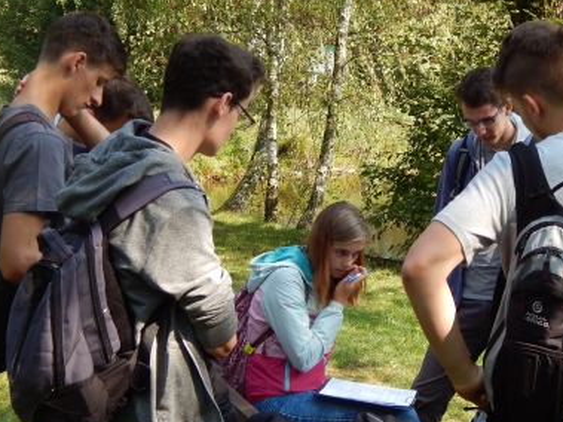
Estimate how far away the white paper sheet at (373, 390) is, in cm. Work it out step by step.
Endpoints: (322, 386), (414, 400)
Real size ≈ 38.5 cm
Apparent size = √((414 - 322)² + (400 - 386)²) = 93 px
Focal length ≈ 1000 px
Depth = focal length × real size / apparent size = 1000 × 38.5 / 93 = 414.0 cm
